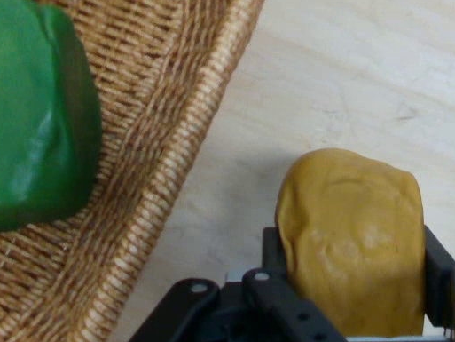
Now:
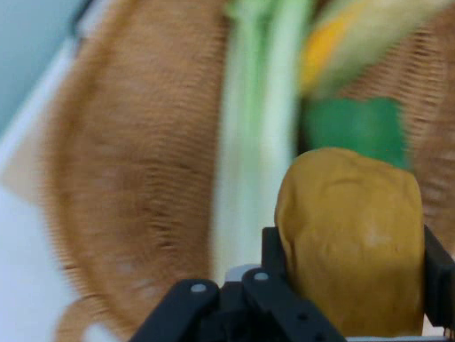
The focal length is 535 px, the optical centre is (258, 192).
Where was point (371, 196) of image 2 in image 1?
moved
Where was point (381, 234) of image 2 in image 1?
moved
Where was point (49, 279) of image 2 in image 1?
out of view
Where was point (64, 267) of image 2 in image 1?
out of view
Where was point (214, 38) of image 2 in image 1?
out of view
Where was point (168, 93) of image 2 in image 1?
out of view
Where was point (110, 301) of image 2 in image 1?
out of view
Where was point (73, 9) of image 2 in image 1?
out of view
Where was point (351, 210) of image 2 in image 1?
moved
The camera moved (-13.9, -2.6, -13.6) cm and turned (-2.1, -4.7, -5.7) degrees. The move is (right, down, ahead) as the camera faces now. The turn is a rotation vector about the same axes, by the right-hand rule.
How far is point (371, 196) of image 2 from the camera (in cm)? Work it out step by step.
In image 1: it moved, so can't triangulate
Depth by eye ≈ 16.6 cm
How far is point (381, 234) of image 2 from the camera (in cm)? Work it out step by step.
In image 1: it moved, so can't triangulate
Depth by eye ≈ 16.0 cm
